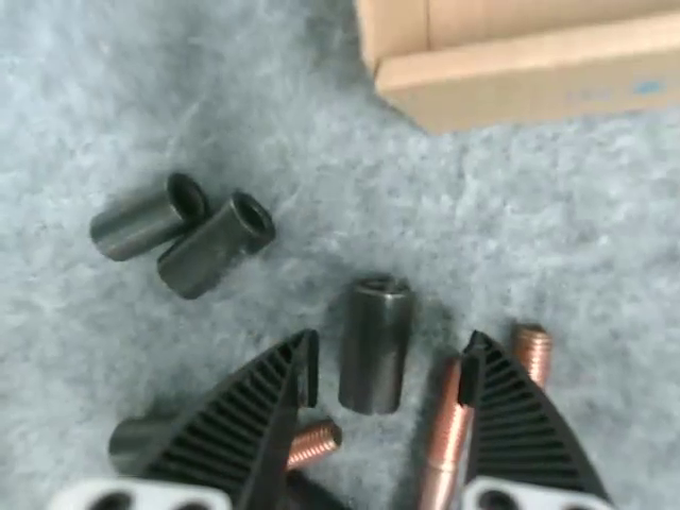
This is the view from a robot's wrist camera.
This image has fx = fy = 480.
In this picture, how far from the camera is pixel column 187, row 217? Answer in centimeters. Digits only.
15
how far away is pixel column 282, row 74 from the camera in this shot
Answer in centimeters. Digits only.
15
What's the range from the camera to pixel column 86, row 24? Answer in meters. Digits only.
0.17
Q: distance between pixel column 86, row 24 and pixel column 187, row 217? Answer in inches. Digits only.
3
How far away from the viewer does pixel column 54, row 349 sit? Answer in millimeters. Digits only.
192
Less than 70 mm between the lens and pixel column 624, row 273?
no
